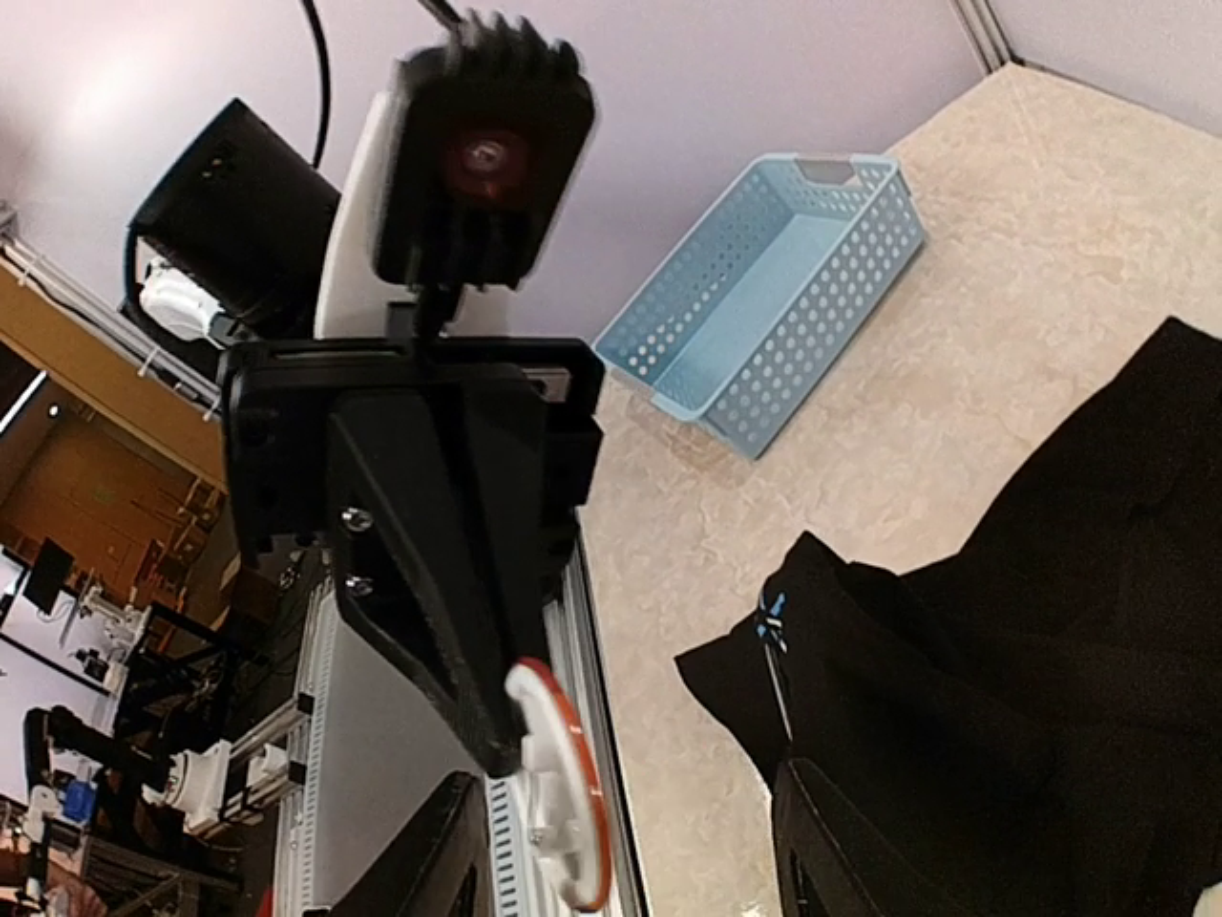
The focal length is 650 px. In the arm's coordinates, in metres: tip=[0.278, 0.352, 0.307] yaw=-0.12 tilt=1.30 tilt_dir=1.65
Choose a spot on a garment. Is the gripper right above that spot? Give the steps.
Garment: at (1024, 682)
Where the gripper would land: (623, 795)
Gap right in the image ≈ 0.068 m
Gap up in the image ≈ 0.075 m
Image right, in the arm's axes = (cos(yaw), sin(yaw)) = (cos(-0.12), sin(-0.12)) = (0.993, -0.120)
Image up, in the arm's axes = (-sin(yaw), cos(yaw)) = (0.120, 0.993)
Move = gap right * image right + gap up * image up = 0.068 * (0.993, -0.120) + 0.075 * (0.120, 0.993) = (0.077, 0.066) m
New position = tip + move = (0.278, 0.352) + (0.077, 0.066) = (0.355, 0.418) m
Length of the move = sqrt(0.077^2 + 0.066^2) = 0.101 m
Lined up (within 0.02 m)? 0.101 >= 0.02, so no
